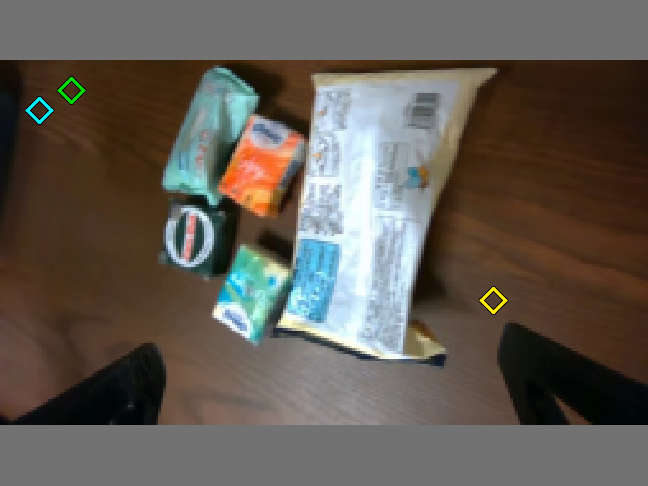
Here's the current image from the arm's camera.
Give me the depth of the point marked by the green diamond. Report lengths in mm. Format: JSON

{"result_mm": 386}

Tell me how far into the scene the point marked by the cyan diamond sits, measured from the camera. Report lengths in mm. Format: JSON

{"result_mm": 405}

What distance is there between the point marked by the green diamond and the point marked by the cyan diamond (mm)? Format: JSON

{"result_mm": 59}

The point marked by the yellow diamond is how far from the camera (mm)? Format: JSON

{"result_mm": 242}

